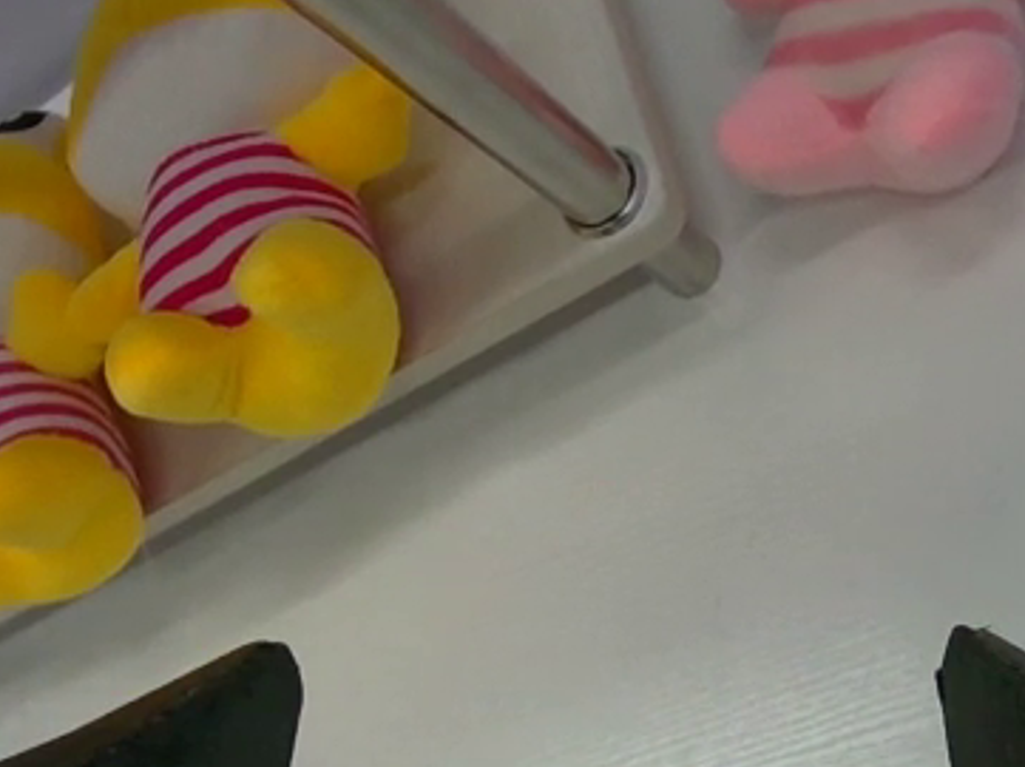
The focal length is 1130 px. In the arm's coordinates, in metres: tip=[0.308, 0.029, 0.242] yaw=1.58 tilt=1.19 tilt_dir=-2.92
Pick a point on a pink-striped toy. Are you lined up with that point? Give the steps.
Pink-striped toy: pixel (887, 83)
Spot straight below the gripper: (990, 746)
Error right in the picture ≈ 0.002 m
Error up in the picture ≈ 0.184 m
Picture right, in the arm's axes = (cos(yaw), sin(yaw)) = (cos(1.58), sin(1.58)) = (-0.009, 1.000)
Picture up, in the arm's axes = (-sin(yaw), cos(yaw)) = (-1.000, -0.009)
Move = error right * picture right + error up * picture up = 0.002 * (-0.009, 1.000) + 0.184 * (-1.000, -0.009) = (-0.184, 0.000) m
Goal = tip + move = (0.308, 0.029) + (-0.184, 0.000) = (0.124, 0.029) m
Length of the move = sqrt((-0.184)^2 + 0.000^2) = 0.184 m
Lined up (within 0.02 m)? 0.184 >= 0.02, so no
